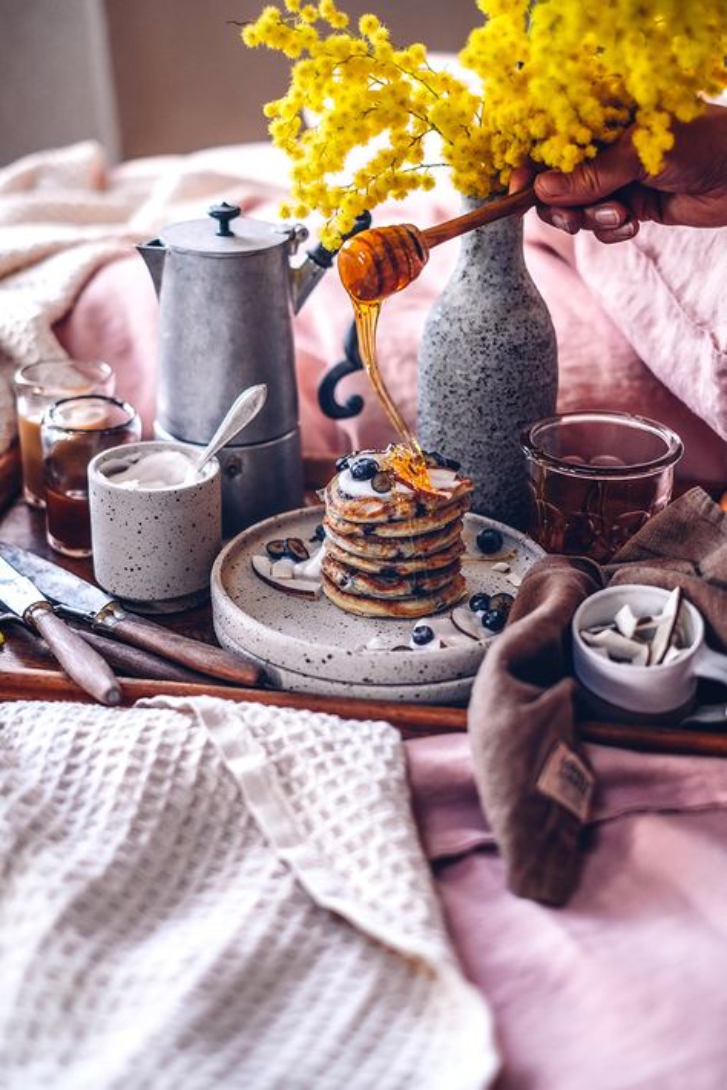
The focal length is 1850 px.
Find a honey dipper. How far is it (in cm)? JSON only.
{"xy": [411, 247], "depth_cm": 110.2}
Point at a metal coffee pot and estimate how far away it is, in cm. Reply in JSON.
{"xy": [235, 348], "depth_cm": 125.2}
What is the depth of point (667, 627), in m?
1.053
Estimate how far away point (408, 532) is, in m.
1.123
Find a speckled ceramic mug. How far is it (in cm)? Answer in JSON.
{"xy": [154, 531], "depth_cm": 118.8}
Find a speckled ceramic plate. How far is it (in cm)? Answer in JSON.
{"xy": [338, 630], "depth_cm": 115.3}
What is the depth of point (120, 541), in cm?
119.3
